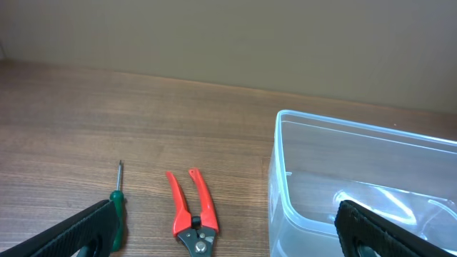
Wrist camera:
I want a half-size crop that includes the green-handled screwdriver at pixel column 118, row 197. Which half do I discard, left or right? Right.
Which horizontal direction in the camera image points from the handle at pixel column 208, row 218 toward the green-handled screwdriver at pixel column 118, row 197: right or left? Left.
